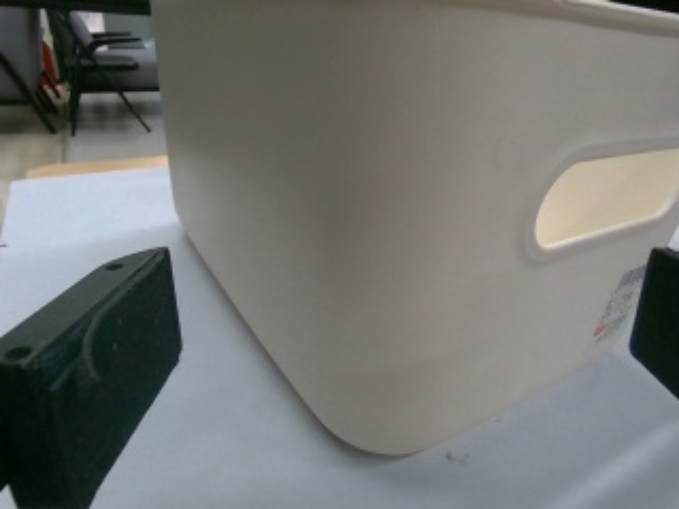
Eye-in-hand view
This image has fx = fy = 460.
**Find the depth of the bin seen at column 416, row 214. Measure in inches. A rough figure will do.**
4 inches from the camera.

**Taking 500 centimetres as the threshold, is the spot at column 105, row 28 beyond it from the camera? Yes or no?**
No

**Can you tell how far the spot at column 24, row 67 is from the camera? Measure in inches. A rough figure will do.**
109 inches or so.

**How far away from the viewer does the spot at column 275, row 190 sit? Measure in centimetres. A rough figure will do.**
The depth is 15 centimetres.

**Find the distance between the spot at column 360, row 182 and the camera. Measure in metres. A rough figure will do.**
About 0.11 metres from the camera.

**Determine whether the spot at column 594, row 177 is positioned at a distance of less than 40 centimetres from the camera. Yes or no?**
Yes

